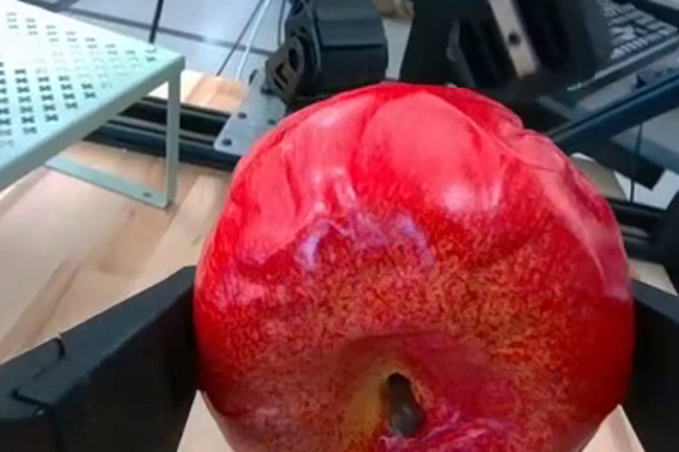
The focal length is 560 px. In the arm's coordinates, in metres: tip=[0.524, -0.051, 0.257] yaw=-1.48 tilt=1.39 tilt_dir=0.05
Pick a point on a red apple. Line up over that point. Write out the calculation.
Red apple: at (413, 305)
Where the gripper would land: (403, 292)
Error right in the image ≈ -0.007 m
Error up in the image ≈ -0.028 m
Image right, in the arm's axes = (cos(yaw), sin(yaw)) = (cos(-1.48), sin(-1.48)) = (0.091, -0.996)
Image up, in the arm's axes = (-sin(yaw), cos(yaw)) = (0.996, 0.091)
Move = error right · image right + error up · image up = -0.007 · (0.091, -0.996) + (-0.028) · (0.996, 0.091) = (-0.029, 0.004) m
Goal = tip + move = (0.524, -0.051) + (-0.029, 0.004) = (0.495, -0.047) m
Length of the move = √((-0.029)² + 0.004²) = 0.029 m
Lined up before the move (within 0.02 m)? 0.029 ≥ 0.02, so no
